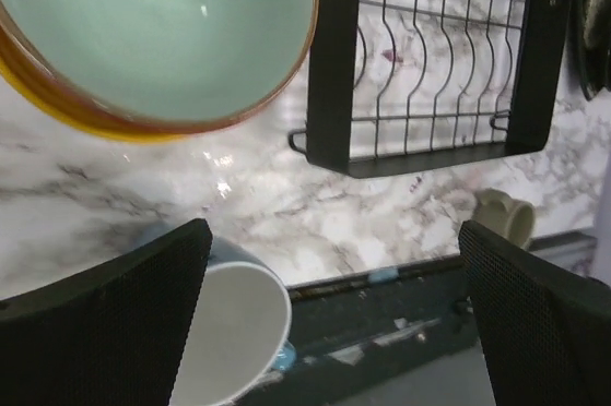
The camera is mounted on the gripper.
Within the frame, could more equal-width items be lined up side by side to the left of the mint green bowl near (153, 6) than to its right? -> no
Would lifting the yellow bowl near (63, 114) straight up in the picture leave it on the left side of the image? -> yes
